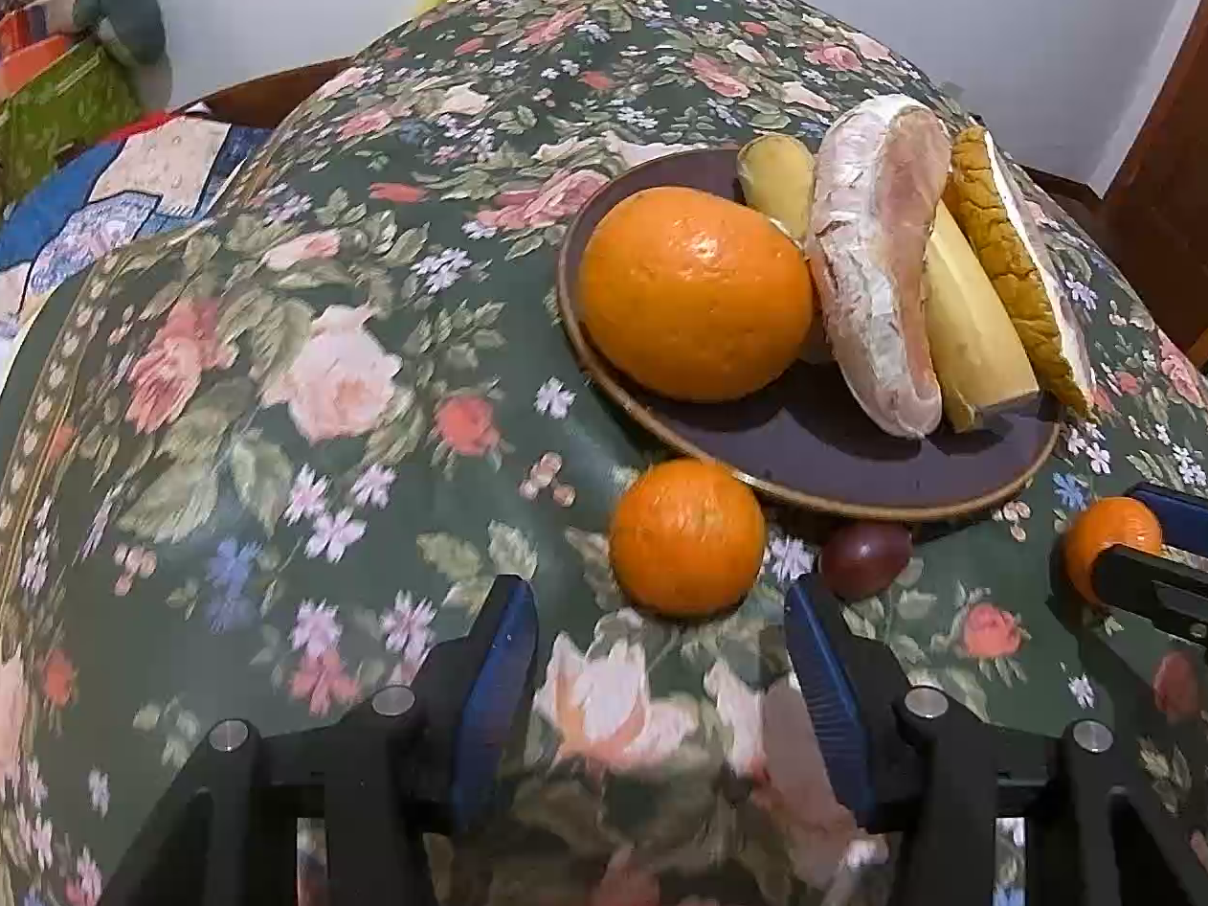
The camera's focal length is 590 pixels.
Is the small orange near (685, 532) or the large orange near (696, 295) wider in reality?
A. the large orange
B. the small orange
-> A
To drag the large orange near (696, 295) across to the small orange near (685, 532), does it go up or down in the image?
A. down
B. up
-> A
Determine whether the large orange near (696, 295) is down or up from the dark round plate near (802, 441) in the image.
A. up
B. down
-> A
